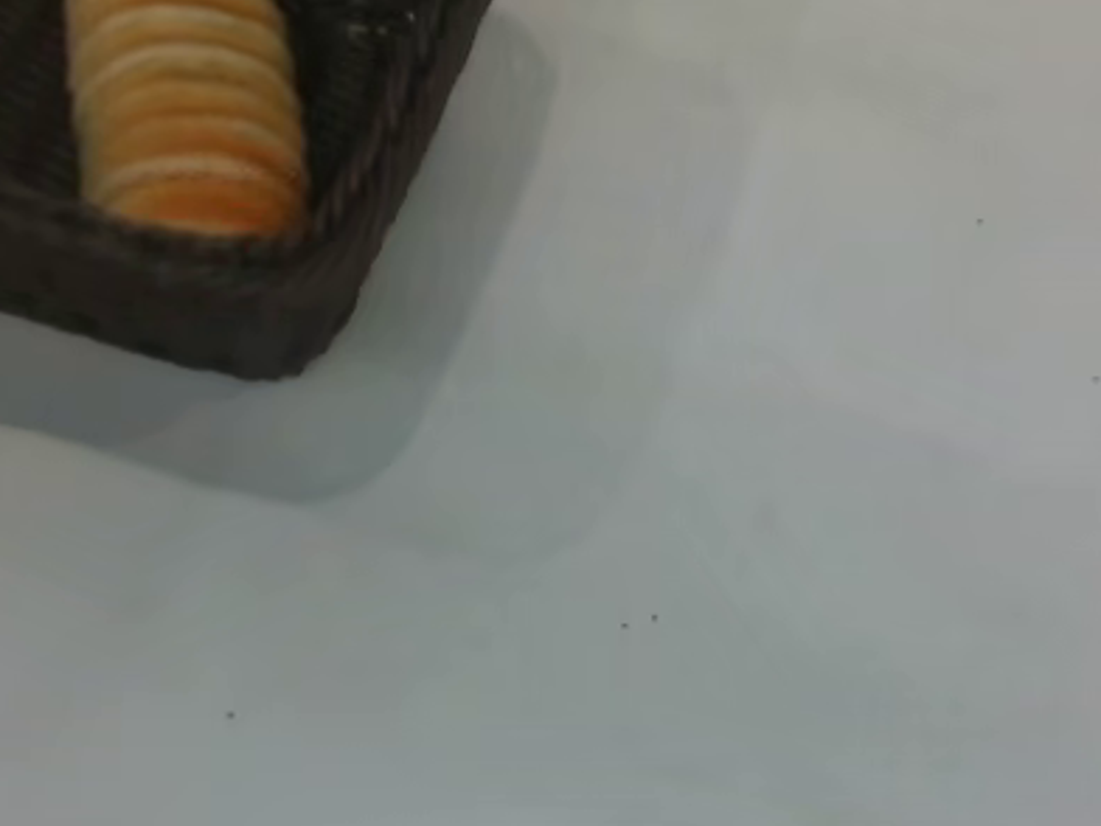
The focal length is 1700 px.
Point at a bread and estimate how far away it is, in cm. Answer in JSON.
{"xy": [181, 99], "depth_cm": 46.9}
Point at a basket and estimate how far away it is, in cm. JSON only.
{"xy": [4, 282], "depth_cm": 47.7}
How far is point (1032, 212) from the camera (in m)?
0.536
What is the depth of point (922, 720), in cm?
46.0
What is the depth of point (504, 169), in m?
0.541
